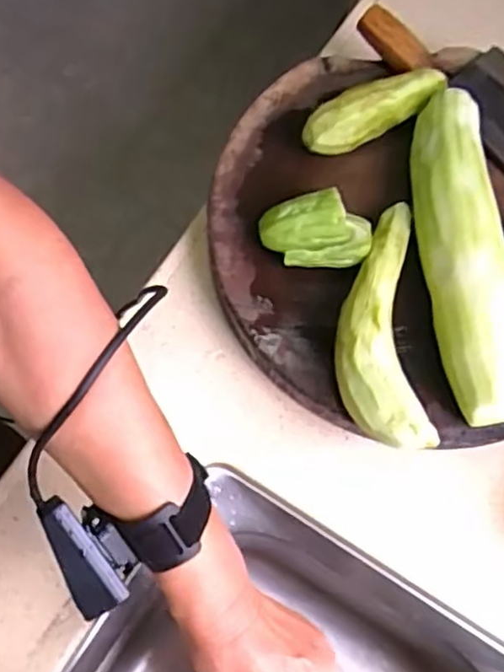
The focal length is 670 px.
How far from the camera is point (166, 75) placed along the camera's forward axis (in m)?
1.687

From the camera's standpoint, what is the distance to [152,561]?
1.184ft

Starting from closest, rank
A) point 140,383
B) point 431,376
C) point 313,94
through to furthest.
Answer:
point 140,383
point 431,376
point 313,94

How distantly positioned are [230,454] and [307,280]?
0.520 ft

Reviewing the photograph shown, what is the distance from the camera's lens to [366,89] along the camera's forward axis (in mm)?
590

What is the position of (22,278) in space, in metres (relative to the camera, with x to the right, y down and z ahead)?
(-0.108, -0.027, 0.311)

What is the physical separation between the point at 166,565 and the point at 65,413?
10.3 centimetres

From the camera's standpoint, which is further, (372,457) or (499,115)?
(499,115)

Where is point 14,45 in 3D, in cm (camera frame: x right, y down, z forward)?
(-57.1, -69.3, 161.9)

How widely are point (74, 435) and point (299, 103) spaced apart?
404 mm

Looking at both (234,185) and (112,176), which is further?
(112,176)

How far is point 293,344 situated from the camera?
0.553 m

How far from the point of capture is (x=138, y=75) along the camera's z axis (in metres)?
1.691

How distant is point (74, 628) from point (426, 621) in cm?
29.2

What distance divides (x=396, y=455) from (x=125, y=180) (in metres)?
1.222

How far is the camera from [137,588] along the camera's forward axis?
53.5cm

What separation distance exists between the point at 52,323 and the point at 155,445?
8.6 centimetres

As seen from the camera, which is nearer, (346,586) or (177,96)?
(346,586)

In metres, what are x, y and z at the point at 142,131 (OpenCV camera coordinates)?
(-0.262, -0.481, 1.612)

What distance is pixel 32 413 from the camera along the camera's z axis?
342 millimetres

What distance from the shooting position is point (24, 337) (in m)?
0.325

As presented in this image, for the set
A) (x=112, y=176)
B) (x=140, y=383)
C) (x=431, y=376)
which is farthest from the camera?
(x=112, y=176)

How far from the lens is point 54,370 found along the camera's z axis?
33.5 centimetres
